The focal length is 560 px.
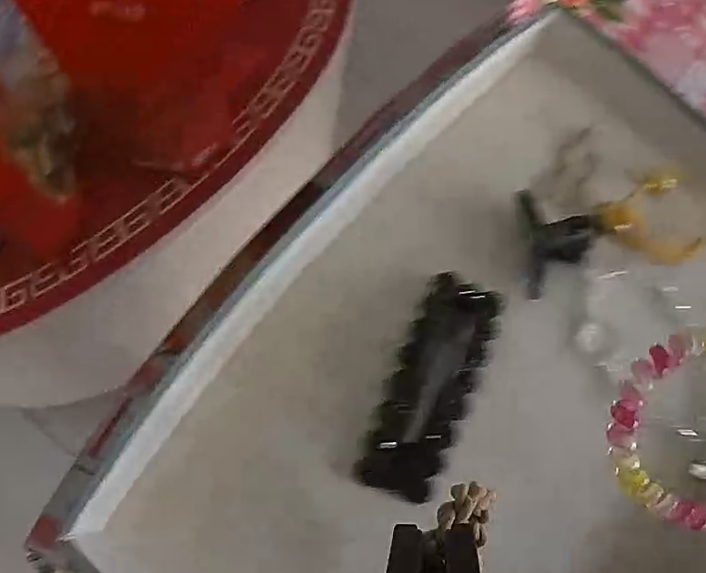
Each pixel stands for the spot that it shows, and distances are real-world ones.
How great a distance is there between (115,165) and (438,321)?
0.343 metres

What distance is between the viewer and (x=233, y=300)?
0.544 feet

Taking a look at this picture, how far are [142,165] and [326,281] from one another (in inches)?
11.32

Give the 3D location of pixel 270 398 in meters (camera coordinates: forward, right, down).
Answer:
(0.184, -0.028, 0.037)

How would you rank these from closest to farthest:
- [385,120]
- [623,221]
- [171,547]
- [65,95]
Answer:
1. [171,547]
2. [385,120]
3. [623,221]
4. [65,95]

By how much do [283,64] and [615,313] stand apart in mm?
391

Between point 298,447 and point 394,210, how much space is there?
0.309 ft

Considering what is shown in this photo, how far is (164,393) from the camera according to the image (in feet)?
0.513

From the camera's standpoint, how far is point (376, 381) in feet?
0.620

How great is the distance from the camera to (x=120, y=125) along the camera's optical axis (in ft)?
1.212

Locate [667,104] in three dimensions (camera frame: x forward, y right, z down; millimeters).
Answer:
(219, 138, -91)

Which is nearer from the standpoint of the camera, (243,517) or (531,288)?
(243,517)

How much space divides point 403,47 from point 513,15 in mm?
787

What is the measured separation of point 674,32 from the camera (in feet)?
0.936

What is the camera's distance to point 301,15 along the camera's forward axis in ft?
1.673

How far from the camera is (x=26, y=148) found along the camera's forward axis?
0.335 metres

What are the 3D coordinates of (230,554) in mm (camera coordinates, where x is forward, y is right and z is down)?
(165, -43, 85)

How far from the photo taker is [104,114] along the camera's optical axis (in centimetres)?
36.2

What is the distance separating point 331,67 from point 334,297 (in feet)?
1.198

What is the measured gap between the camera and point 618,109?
238 millimetres

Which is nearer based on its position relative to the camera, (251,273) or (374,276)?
(251,273)

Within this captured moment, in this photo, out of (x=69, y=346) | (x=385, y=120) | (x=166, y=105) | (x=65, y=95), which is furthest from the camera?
(x=69, y=346)

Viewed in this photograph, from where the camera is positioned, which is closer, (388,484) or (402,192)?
(388,484)
